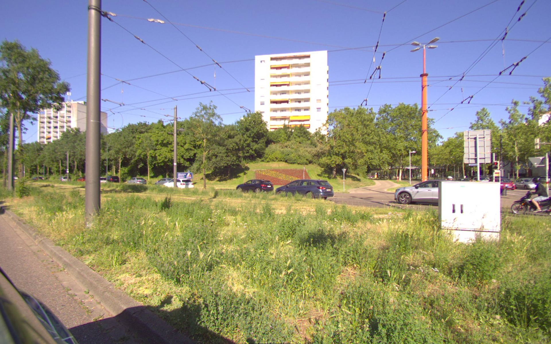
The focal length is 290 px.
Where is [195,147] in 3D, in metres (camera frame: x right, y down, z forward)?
(-15.04, -4.56, 56.57)

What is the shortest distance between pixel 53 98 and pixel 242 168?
3269cm

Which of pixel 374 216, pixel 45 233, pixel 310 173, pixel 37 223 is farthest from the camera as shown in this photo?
pixel 310 173

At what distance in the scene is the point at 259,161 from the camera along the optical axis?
5452cm

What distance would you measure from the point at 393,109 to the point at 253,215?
7308cm

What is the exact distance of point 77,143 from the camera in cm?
5025

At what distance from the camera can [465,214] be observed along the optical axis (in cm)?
645

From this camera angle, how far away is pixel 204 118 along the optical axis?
25948 mm

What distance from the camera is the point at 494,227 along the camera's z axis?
6.27 m

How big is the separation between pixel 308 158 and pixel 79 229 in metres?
48.1

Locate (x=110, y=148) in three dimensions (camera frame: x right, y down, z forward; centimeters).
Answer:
(-2118, -282, 3775)

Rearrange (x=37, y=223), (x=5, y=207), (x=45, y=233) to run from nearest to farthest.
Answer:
(x=45, y=233) → (x=37, y=223) → (x=5, y=207)

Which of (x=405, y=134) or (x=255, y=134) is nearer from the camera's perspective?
(x=255, y=134)

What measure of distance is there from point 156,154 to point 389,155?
173ft

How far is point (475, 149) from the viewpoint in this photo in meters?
29.1

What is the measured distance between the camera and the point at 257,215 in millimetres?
9886

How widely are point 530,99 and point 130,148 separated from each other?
179ft

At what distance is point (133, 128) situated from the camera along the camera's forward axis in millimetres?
61797

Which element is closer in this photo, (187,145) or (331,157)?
(331,157)

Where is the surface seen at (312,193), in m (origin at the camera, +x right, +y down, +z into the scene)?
(2.75, 1.45, 19.20)

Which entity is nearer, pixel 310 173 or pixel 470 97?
pixel 470 97

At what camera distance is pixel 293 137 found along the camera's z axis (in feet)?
208

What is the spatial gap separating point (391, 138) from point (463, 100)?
60.1 metres
